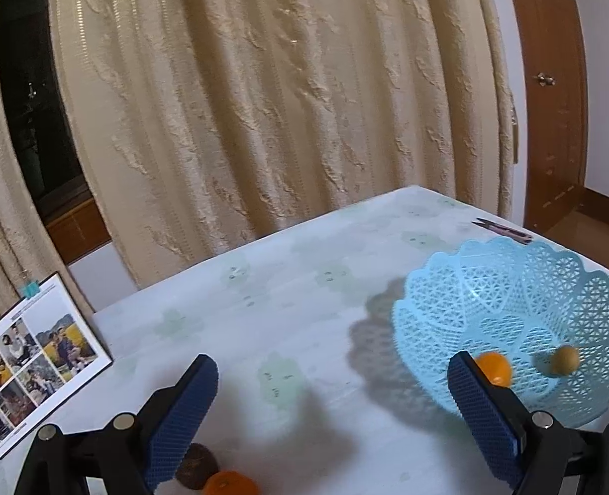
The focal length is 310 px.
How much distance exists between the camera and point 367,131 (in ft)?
2.540

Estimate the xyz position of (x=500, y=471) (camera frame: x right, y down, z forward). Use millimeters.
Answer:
(50, 58, 52)

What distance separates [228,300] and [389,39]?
2.243 ft

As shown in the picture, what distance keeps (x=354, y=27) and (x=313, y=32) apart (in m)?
0.191

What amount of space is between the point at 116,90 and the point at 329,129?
468 millimetres

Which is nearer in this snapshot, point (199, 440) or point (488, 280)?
point (199, 440)

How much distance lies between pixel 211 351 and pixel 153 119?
44.9 cm

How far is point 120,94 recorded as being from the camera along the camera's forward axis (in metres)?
0.493

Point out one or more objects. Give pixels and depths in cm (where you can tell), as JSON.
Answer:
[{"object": "photo card", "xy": [24, 366]}, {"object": "small tan fruit", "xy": [565, 360], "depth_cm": 16.8}, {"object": "small pink clipper", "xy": [504, 230]}, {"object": "mandarin", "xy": [231, 494], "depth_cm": 15.2}, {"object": "light blue lattice basket", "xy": [587, 291], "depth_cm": 19.6}]

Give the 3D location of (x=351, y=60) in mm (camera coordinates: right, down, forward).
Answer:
(108, -479, 678)

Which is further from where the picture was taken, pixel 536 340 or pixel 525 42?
pixel 525 42

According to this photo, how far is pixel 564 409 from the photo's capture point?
0.136m

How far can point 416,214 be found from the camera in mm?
479

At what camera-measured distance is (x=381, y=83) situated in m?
0.685

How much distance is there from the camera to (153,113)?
500 mm

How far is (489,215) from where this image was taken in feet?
1.404

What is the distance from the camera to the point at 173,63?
458mm

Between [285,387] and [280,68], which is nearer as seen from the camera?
[285,387]
